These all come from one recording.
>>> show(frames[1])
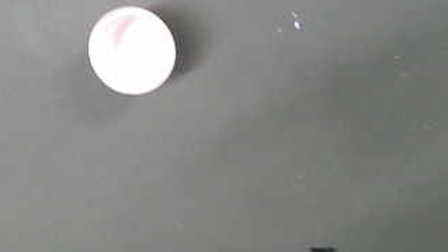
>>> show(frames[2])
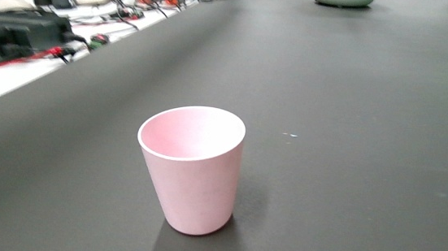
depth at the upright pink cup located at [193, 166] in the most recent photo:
20.2cm
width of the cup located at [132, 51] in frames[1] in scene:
8.7cm
